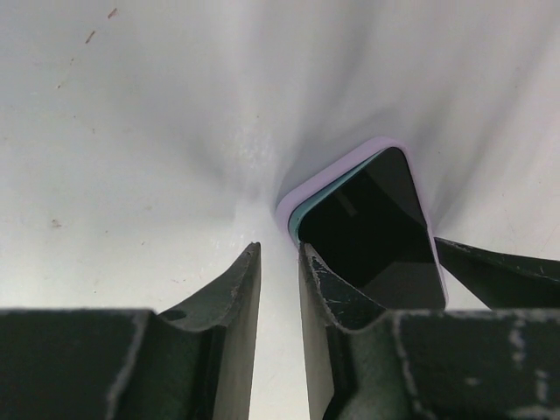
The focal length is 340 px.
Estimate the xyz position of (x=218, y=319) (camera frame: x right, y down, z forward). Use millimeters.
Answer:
(-14, 24, 73)

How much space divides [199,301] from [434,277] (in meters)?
0.183

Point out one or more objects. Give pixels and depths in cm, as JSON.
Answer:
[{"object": "cased phone", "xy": [367, 227], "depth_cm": 18.2}]

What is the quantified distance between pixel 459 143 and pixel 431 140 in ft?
0.068

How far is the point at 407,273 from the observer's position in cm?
21.0

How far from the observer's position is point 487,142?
0.198 m

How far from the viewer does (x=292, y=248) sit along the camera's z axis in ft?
0.595

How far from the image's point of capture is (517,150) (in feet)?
0.687

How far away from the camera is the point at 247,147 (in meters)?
0.149

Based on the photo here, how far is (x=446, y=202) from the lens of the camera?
20.7 centimetres

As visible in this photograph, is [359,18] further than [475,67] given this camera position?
No

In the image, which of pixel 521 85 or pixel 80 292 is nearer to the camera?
pixel 80 292

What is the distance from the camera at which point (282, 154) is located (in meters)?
0.156

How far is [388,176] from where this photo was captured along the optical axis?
0.173m

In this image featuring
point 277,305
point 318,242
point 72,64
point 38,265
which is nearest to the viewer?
point 72,64

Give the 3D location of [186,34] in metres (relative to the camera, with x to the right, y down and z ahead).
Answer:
(-0.035, -0.063, 0.124)

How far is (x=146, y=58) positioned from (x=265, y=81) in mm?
46

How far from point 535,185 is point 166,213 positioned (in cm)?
23.4
